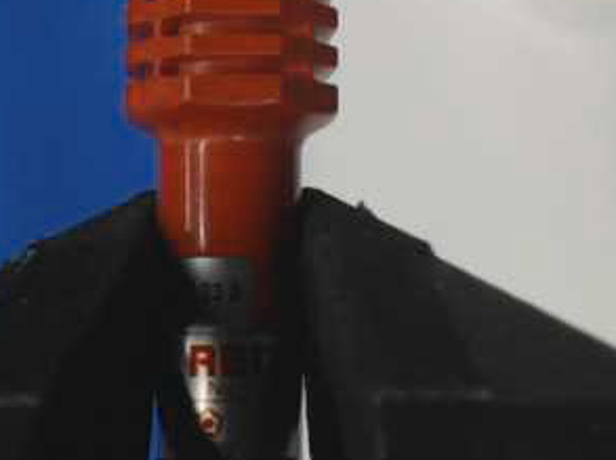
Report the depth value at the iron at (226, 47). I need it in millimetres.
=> 145
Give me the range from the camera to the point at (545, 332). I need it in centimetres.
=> 9.8
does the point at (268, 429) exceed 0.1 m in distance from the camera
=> yes
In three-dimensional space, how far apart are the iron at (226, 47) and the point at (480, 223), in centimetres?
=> 16.4
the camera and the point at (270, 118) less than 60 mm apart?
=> no
